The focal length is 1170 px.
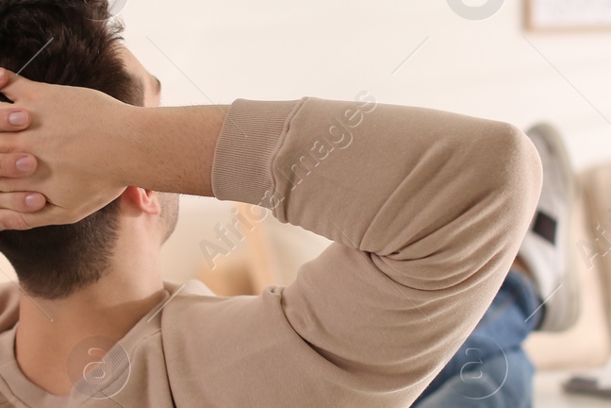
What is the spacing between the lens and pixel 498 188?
0.74m

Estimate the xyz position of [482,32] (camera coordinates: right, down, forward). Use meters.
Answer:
(0.47, -0.45, 3.11)

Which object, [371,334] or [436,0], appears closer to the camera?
[371,334]

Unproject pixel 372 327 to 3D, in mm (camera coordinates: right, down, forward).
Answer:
(44, 80, 767)

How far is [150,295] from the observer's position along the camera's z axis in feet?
3.28

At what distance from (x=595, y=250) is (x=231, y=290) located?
2.97 feet

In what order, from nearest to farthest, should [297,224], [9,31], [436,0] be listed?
[297,224] < [9,31] < [436,0]

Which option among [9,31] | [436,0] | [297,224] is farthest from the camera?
[436,0]

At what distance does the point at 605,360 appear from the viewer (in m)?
2.76

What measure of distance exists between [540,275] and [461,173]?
1.18 meters

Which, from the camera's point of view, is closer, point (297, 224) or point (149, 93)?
point (297, 224)

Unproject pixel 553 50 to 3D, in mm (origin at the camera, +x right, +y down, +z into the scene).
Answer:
(664, -412, 3147)

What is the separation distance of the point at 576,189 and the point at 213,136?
2.24 m

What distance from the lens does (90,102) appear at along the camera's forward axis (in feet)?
2.65

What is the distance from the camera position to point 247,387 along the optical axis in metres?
0.83

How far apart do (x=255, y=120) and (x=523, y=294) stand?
1144mm

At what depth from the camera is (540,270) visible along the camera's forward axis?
1.88 metres

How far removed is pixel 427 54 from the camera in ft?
10.0

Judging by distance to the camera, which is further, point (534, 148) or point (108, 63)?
point (108, 63)

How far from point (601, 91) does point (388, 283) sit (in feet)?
8.40

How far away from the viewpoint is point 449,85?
309 cm

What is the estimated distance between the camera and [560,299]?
1.97m

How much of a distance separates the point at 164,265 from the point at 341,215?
2053 mm
